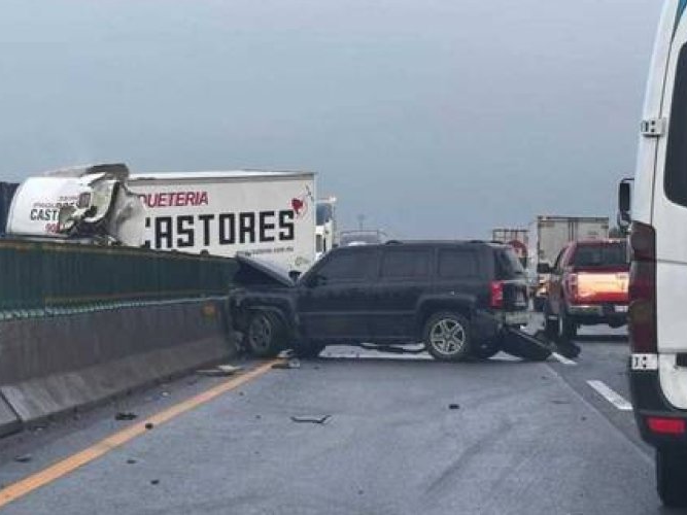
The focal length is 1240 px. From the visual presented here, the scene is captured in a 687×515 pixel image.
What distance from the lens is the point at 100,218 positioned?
21.1m

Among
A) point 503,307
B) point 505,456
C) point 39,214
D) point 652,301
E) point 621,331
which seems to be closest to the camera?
point 652,301

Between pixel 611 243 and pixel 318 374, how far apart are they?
9594mm

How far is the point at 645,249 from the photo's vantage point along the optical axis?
19.9 ft

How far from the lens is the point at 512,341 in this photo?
729 inches

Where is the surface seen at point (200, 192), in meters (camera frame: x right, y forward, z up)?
(-3.35, 29.04, 1.53)

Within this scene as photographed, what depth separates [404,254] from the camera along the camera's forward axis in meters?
18.9

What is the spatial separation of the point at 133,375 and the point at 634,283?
8.23m

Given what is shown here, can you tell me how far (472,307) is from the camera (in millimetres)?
18254

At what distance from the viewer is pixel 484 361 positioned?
1875cm

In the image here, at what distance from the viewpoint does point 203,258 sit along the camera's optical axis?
65.5 ft

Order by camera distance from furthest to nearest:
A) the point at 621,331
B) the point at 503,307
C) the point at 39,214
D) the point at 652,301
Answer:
the point at 621,331 > the point at 39,214 > the point at 503,307 > the point at 652,301

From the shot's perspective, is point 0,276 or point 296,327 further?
point 296,327

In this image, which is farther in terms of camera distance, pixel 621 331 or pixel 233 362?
pixel 621 331

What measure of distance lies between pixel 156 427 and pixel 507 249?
9.63 metres

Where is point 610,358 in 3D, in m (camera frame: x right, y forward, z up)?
(4.17, 19.40, -1.59)

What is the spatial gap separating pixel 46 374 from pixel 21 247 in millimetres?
1256

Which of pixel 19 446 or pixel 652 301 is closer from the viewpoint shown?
pixel 652 301

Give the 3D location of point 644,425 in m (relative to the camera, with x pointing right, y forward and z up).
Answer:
(1.48, 6.11, -0.83)

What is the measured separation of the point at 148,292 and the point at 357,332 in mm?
3827

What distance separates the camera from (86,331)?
1218cm

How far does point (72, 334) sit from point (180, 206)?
681 inches

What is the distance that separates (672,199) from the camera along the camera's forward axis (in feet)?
19.7
